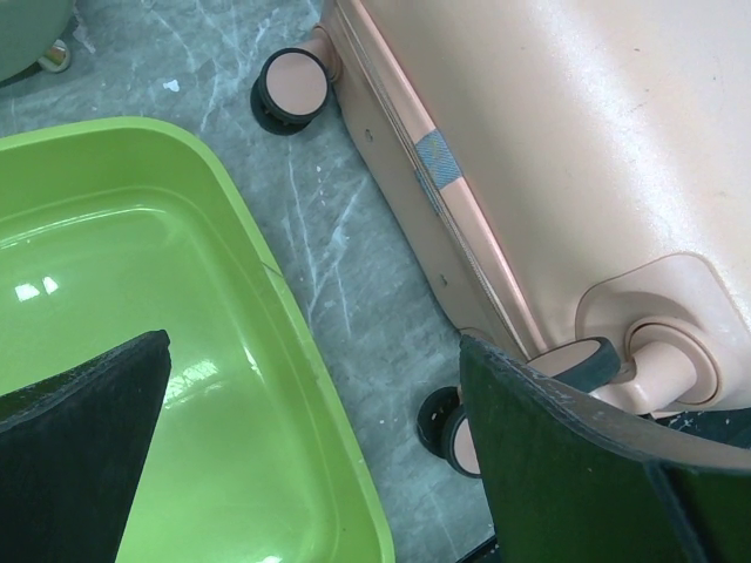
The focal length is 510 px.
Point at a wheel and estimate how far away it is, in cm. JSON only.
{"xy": [290, 90], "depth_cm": 37.6}
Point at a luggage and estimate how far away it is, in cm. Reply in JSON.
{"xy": [590, 135], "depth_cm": 22.8}
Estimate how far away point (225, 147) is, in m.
0.41
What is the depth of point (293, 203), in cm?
41.1
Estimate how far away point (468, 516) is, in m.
0.39
